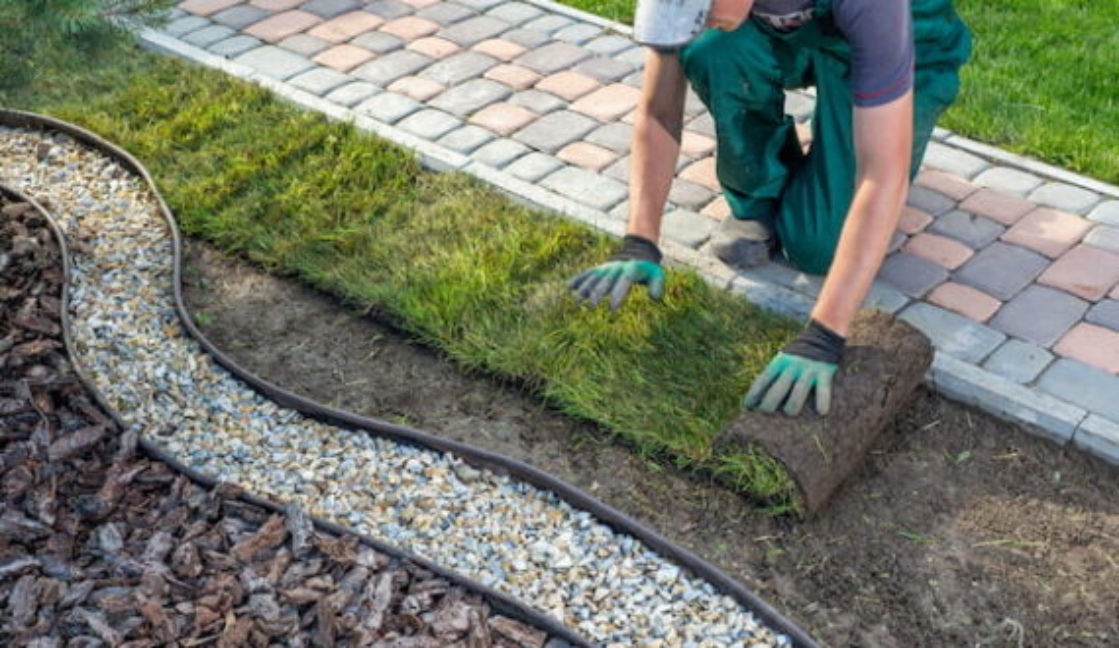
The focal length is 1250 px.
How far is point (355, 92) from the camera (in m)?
5.562
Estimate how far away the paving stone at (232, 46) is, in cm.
594.5
